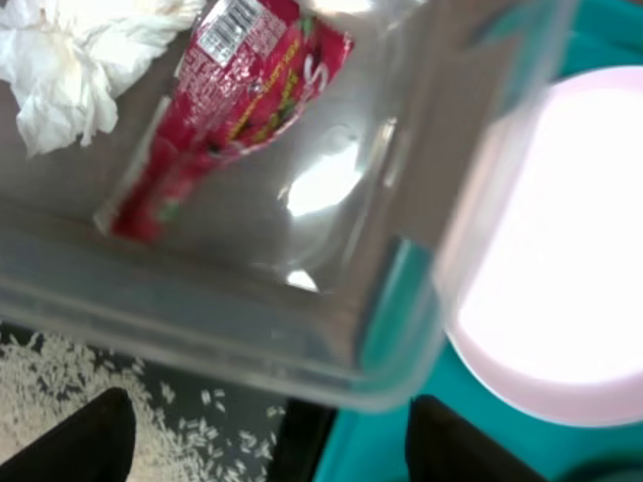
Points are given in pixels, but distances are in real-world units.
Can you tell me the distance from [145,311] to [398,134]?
15.5 centimetres

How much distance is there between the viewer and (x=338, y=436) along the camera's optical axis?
26.7 centimetres

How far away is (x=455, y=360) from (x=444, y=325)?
0.423 feet

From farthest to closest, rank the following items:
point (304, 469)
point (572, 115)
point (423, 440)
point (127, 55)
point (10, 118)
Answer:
point (304, 469)
point (572, 115)
point (10, 118)
point (127, 55)
point (423, 440)

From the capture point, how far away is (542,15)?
0.498 ft

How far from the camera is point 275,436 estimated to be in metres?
0.268

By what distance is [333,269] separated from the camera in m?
0.256

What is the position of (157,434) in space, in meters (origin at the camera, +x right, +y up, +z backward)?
(-0.093, -0.110, -0.257)

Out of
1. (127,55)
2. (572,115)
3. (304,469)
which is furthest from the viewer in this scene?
(304,469)

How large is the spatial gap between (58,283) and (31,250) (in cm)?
5.3

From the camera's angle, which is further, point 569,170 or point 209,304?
point 569,170

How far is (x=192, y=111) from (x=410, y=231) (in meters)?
0.107

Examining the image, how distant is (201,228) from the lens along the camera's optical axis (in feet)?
0.794

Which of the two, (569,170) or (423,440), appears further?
(569,170)

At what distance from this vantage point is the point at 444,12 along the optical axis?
23.4cm

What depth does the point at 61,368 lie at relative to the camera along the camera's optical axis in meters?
0.244

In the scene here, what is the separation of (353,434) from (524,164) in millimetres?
176

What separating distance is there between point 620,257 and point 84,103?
28.6 cm

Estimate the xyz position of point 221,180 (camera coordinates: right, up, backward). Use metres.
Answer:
(-0.052, 0.031, -0.240)

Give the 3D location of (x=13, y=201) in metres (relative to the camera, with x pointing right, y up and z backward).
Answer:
(-0.158, 0.021, -0.226)

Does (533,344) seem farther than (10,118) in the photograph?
Yes

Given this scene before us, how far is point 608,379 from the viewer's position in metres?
0.282

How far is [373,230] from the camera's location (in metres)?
0.256
